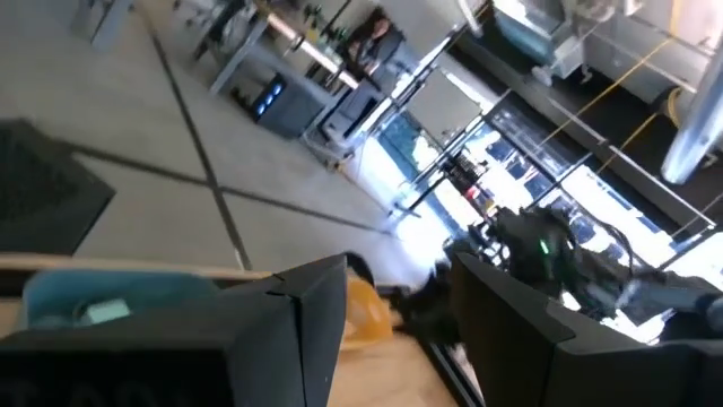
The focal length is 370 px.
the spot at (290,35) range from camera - 3.04 m
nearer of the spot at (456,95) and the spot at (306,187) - The spot at (306,187)
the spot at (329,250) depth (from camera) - 2.67 m
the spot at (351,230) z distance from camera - 3.22 m
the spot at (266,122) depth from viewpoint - 3.40 m
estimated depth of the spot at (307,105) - 3.50 m
